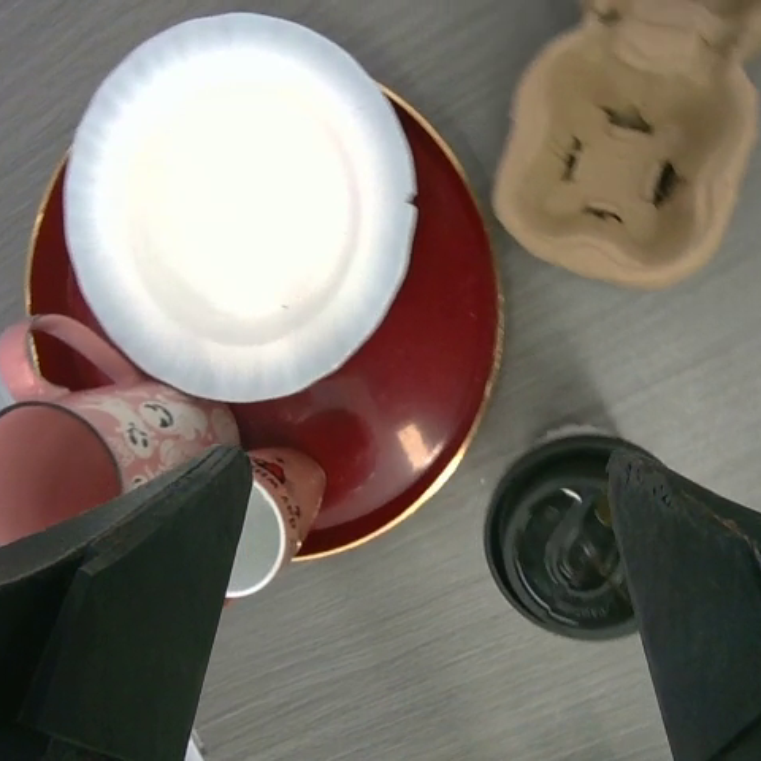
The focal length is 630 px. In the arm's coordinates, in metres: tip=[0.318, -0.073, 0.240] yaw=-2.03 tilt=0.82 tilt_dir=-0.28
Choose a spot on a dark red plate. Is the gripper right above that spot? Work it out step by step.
Dark red plate: pixel (387, 424)
Going straight down, the gripper lands at: (503, 384)
Gap right in the image ≈ -0.071 m
Gap up in the image ≈ -0.025 m
Image right, in the arm's axes = (cos(yaw), sin(yaw)) = (cos(-2.03), sin(-2.03)) = (-0.443, -0.896)
Image up, in the arm's axes = (-sin(yaw), cos(yaw)) = (0.896, -0.443)
Move = gap right × image right + gap up × image up = -0.071 × (-0.443, -0.896) + (-0.025) × (0.896, -0.443) = (0.009, 0.075) m
Goal = tip + move = (0.318, -0.073) + (0.009, 0.075) = (0.327, 0.002) m
Length of the move = √(0.009² + 0.075²) = 0.076 m
Lined up (within 0.02 m)? 0.076 ≥ 0.02, so no
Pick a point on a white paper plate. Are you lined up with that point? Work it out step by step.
White paper plate: pixel (240, 175)
Going straight down, the gripper lands at: (503, 384)
Gap right in the image ≈ -0.154 m
Gap up in the image ≈ 0.125 m
Image right, in the arm's axes = (cos(yaw), sin(yaw)) = (cos(-2.03), sin(-2.03)) = (-0.443, -0.896)
Image up, in the arm's axes = (-sin(yaw), cos(yaw)) = (0.896, -0.443)
Move = gap right × image right + gap up × image up = -0.154 × (-0.443, -0.896) + 0.125 × (0.896, -0.443) = (0.180, 0.083) m
Goal = tip + move = (0.318, -0.073) + (0.180, 0.083) = (0.498, 0.010) m
Length of the move = √(0.180² + 0.083²) = 0.198 m
Lined up (within 0.02 m)? 0.198 ≥ 0.02, so no
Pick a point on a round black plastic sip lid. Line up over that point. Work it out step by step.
Round black plastic sip lid: pixel (550, 538)
Going straight down, the gripper lands at: (503, 384)
Gap right in the image ≈ 0.029 m
Gap up in the image ≈ -0.052 m
Image right, in the arm's axes = (cos(yaw), sin(yaw)) = (cos(-2.03), sin(-2.03)) = (-0.443, -0.896)
Image up, in the arm's axes = (-sin(yaw), cos(yaw)) = (0.896, -0.443)
Move = gap right × image right + gap up × image up = 0.029 × (-0.443, -0.896) + (-0.052) × (0.896, -0.443) = (-0.059, -0.003) m
Goal = tip + move = (0.318, -0.073) + (-0.059, -0.003) = (0.259, -0.076) m
Length of the move = √((-0.059)² + (-0.003)²) = 0.059 m
Lined up before moving (within 0.02 m)? 0.059 ≥ 0.02, so no
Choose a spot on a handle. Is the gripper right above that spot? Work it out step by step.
Handle: pixel (15, 352)
Going straight down, the gripper lands at: (503, 384)
Gap right in the image ≈ -0.225 m
Gap up in the image ≈ 0.022 m
Image right, in the arm's axes = (cos(yaw), sin(yaw)) = (cos(-2.03), sin(-2.03)) = (-0.443, -0.896)
Image up, in the arm's axes = (-sin(yaw), cos(yaw)) = (0.896, -0.443)
Move = gap right × image right + gap up × image up = -0.225 × (-0.443, -0.896) + 0.022 × (0.896, -0.443) = (0.119, 0.192) m
Goal = tip + move = (0.318, -0.073) + (0.119, 0.192) = (0.437, 0.119) m
Length of the move = √(0.119² + 0.192²) = 0.226 m
Lined up (within 0.02 m)? 0.226 ≥ 0.02, so no
